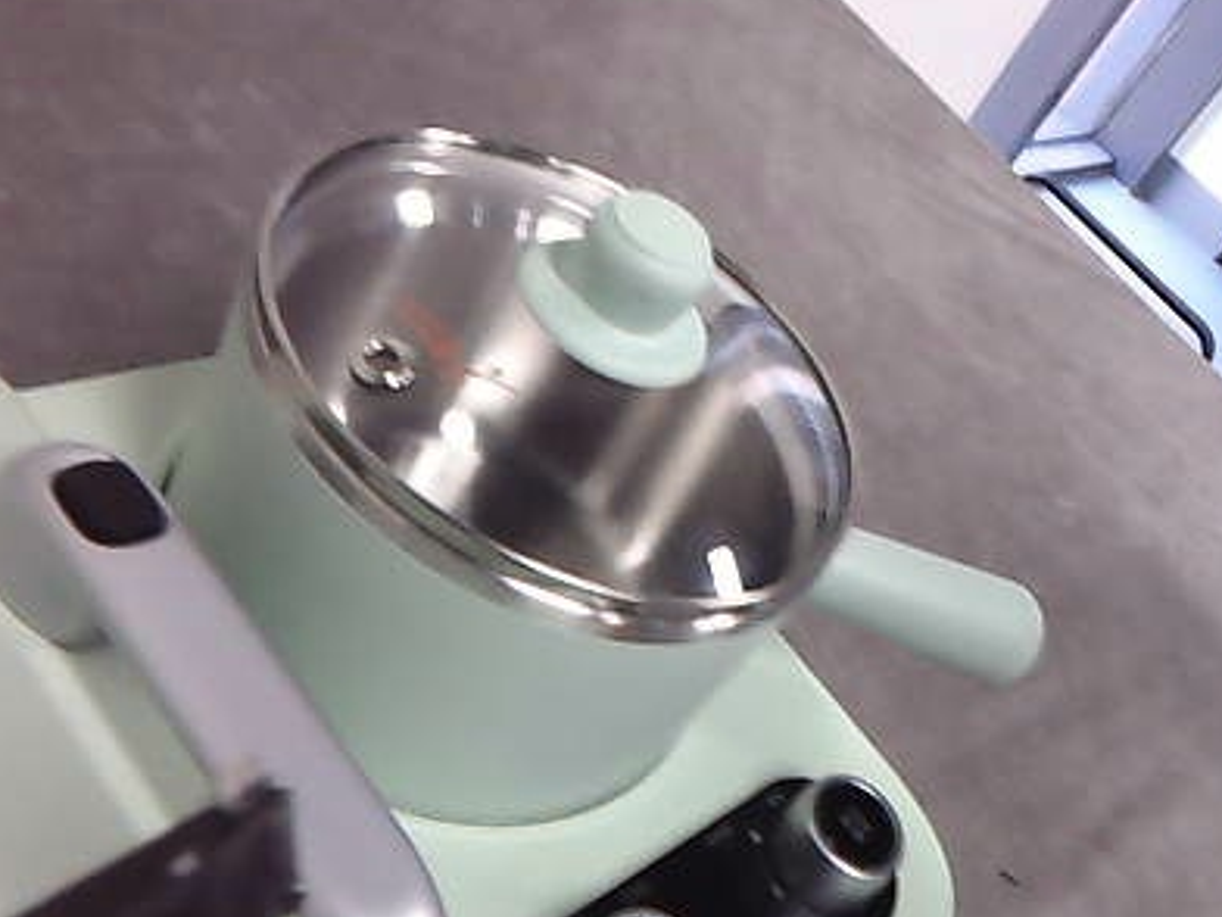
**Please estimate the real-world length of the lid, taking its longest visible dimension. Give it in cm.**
About 14.9 cm.

